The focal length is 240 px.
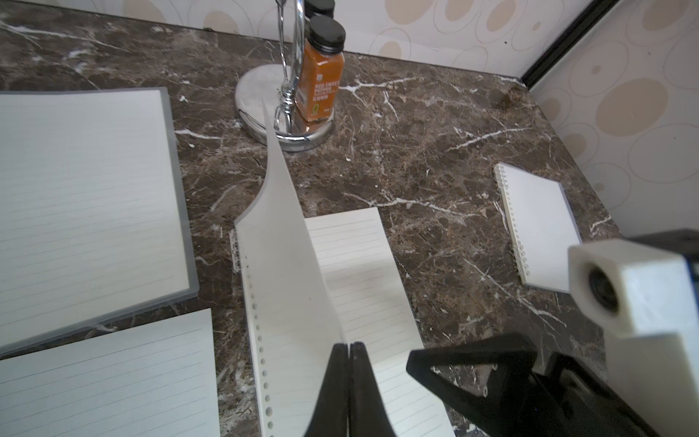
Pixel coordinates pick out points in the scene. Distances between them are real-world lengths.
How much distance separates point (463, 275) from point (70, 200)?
0.457 metres

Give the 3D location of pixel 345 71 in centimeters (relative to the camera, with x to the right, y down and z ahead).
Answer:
(-0.3, -25.4, 45.2)

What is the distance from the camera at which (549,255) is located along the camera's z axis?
0.392 metres

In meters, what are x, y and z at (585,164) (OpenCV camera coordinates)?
(0.577, -0.122, 0.588)

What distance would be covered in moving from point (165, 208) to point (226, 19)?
351 mm

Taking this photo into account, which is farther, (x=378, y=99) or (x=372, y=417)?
(x=378, y=99)

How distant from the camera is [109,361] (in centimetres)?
20.4

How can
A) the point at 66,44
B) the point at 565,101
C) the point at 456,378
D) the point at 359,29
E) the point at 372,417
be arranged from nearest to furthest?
the point at 372,417 → the point at 456,378 → the point at 66,44 → the point at 359,29 → the point at 565,101

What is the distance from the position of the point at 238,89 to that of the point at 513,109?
1.919ft

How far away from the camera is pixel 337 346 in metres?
0.091

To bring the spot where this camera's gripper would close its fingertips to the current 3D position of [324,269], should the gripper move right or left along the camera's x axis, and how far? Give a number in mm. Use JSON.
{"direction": "left", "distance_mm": 26}

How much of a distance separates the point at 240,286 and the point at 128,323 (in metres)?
0.096

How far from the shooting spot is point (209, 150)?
12.30 inches

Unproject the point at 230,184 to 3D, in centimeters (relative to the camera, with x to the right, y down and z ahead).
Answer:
(-14.3, -3.9, 30.1)

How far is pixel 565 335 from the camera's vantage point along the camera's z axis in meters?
0.343

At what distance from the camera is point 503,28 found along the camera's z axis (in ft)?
1.807

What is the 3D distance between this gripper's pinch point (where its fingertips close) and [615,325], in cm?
11.2

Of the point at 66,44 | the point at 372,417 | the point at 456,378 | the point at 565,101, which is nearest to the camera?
the point at 372,417

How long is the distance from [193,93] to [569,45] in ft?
2.692

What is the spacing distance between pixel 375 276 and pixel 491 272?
181mm

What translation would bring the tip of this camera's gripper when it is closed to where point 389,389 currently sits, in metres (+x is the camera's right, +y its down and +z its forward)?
(0.044, 0.116, 0.159)

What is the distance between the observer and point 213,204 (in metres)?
0.285

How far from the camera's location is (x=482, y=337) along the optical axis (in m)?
0.308

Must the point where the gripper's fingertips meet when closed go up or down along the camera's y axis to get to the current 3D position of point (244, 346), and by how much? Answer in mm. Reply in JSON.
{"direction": "down", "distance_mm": 65}

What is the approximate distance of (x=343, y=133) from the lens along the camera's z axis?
38.6 centimetres

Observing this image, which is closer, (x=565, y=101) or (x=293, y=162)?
(x=293, y=162)

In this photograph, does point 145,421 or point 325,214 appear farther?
point 325,214
